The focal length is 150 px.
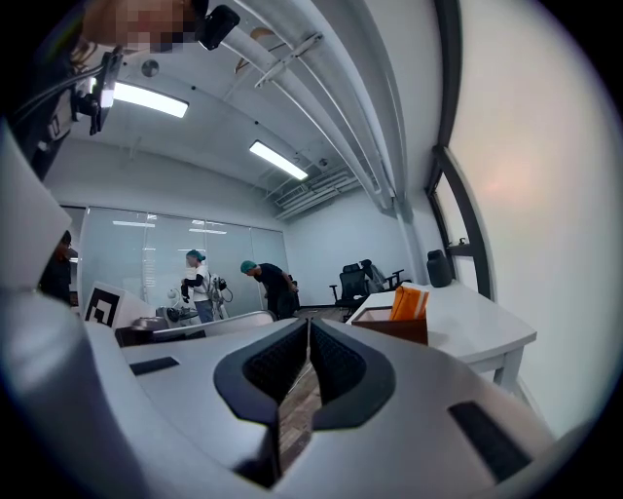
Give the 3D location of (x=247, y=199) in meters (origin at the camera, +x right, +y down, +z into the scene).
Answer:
(-1.691, -1.253, 3.562)

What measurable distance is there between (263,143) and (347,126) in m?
1.40

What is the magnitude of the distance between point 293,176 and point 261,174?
35.59 inches

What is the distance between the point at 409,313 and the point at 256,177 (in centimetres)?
392.1

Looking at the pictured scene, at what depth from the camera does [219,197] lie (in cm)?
292.1

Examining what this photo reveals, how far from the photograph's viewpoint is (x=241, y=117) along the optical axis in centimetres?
172.7

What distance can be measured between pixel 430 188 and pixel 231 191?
3896 millimetres

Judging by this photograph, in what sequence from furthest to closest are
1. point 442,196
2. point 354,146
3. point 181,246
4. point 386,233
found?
point 386,233
point 354,146
point 181,246
point 442,196

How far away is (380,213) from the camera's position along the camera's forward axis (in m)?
3.12

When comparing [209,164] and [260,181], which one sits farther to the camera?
[260,181]

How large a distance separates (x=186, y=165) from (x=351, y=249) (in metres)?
4.19

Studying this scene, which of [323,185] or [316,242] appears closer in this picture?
[323,185]

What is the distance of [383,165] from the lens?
7.606ft

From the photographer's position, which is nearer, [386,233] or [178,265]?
[178,265]

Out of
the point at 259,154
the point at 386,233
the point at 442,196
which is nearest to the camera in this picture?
the point at 442,196

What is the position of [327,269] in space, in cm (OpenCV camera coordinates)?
(38.4, 56.7, 370.5)

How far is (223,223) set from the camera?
9.543 feet

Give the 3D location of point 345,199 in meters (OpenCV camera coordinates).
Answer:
(0.829, -1.220, 3.593)

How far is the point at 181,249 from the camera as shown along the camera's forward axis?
6.993ft

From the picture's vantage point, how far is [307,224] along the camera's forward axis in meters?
4.15

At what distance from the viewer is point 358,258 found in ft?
10.88

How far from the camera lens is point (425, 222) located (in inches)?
67.35

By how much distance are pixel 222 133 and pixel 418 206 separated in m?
3.31
